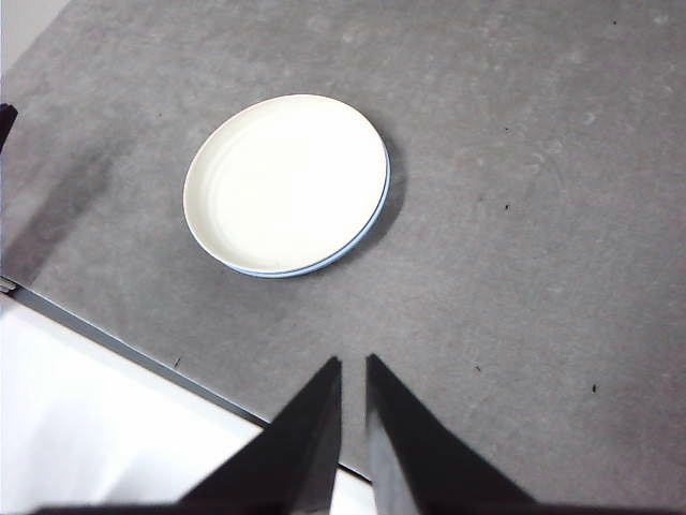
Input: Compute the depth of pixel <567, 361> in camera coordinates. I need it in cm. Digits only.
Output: 36.4
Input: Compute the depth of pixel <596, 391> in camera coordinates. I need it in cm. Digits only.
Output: 35.0
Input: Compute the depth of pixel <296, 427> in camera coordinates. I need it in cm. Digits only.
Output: 8.6
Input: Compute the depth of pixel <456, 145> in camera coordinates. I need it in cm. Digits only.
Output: 47.2
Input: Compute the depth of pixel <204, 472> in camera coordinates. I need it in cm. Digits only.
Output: 39.5
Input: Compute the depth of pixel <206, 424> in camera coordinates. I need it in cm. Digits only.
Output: 41.2
